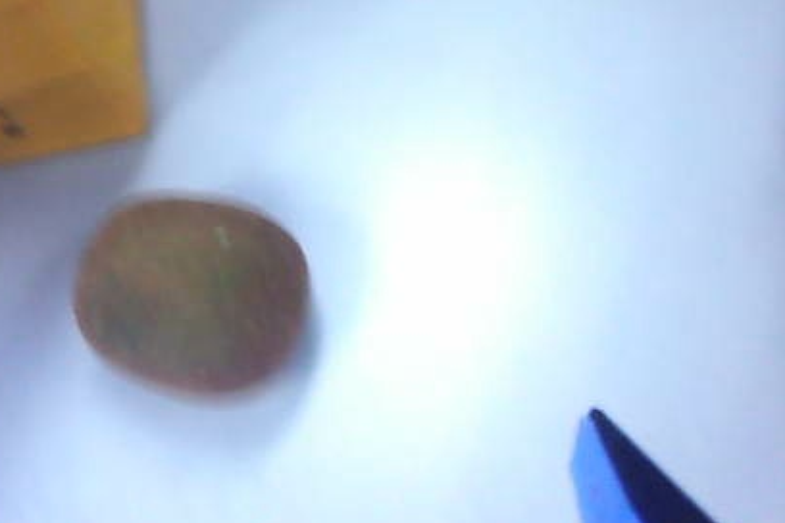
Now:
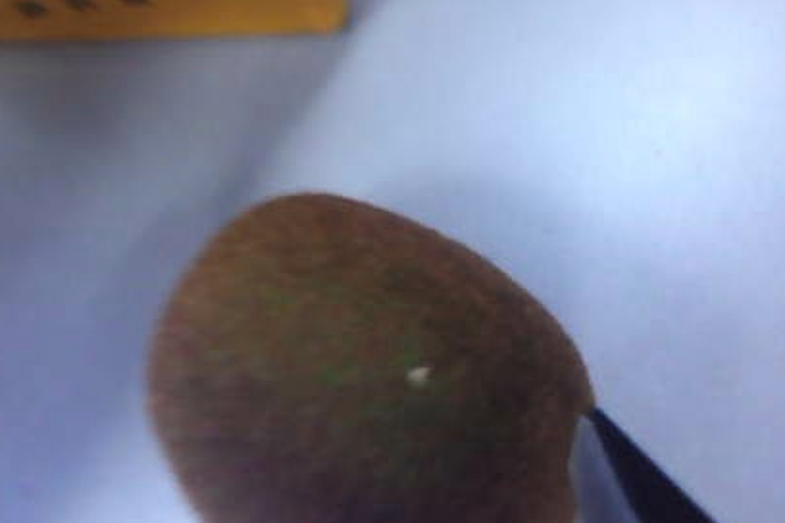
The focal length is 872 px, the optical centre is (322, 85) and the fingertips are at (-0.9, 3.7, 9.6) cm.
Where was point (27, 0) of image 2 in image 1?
out of view
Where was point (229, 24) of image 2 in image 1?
[74, 140]
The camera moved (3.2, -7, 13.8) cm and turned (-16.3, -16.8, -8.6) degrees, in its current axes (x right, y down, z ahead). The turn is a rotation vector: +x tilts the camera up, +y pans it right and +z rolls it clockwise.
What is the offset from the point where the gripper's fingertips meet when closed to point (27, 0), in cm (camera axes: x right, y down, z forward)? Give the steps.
In image 1: out of view, so can't triangulate
Depth ≈ 19.9 cm
Right of the camera = (x - centre x) * depth / focal length = (27 - 322) * 19.9 / 872 = -6.7 cm
Down from the camera = (y - centre y) * depth / focal length = (0 - 85) * 19.9 / 872 = -1.9 cm
Offset = (right, down, depth) - fingertips = (-6.7, -1.9, 19.9) - (-0.9, 3.7, 9.6) = (-5.8, -5.6, 10.3) cm
Between the fingers? no
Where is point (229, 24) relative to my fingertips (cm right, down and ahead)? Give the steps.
In image 1: (74, 140)
Lens distortion: small
Without the rotation = (74, 140) rotated by (16.3, 16.8, 8.6) degrees = (347, -128)
Shift in y = -128 - 24 = -152 px
Pixels from centre = -128 - 85 = -213 px
Depth = (focal length * move down - pixels from centre * move ahead) / shift = (872 * (-7) - (-213) * 13.8) / (-152) = (-6104 - (-2939.4)) / (-152) = -3164.6 / (-152) = 20.8 cm
Right of the camera = (x - centre x) * depth / focal length = (229 - 322) * 20.8 / 872 = -2.2 cm
Down from the camera = (y - centre y) * depth / focal length = (24 - 85) * 20.8 / 872 = -1.5 cm
Offset = (right, down, depth) - fingertips = (-2.2, -1.5, 20.8) - (-0.9, 3.7, 9.6) = (-1.3, -5.2, 11.2) cm
Between the fingers? no
